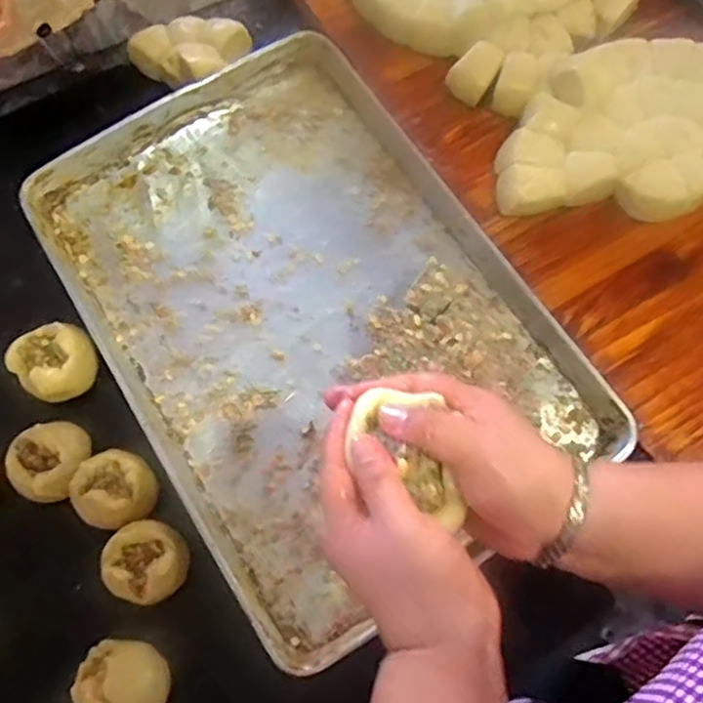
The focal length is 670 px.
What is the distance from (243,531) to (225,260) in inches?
11.86

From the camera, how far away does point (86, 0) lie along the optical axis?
0.799m

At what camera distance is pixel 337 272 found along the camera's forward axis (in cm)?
76.0

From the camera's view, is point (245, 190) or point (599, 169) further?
point (245, 190)

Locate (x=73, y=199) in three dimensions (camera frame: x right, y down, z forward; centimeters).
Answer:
(-32.5, -17.8, 78.3)

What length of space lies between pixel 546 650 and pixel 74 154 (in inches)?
28.77

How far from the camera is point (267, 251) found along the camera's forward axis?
765 mm

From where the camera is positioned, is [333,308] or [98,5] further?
[98,5]

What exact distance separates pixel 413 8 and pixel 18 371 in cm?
61.0

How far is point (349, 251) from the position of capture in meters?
0.767

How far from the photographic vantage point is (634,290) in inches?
27.59

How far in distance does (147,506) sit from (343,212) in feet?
1.273

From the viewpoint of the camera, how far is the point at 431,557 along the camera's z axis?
0.341 m

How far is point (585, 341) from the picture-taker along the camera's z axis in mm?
672

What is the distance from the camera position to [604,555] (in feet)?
1.181

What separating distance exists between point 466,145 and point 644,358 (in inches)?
12.03

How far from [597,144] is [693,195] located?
0.370ft

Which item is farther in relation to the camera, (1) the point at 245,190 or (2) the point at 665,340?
(1) the point at 245,190

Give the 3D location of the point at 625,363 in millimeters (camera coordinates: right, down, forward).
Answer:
(273, 12, 666)

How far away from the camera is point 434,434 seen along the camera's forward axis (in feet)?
1.193

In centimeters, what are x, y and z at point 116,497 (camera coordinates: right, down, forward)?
(-22.2, 13.8, 63.4)
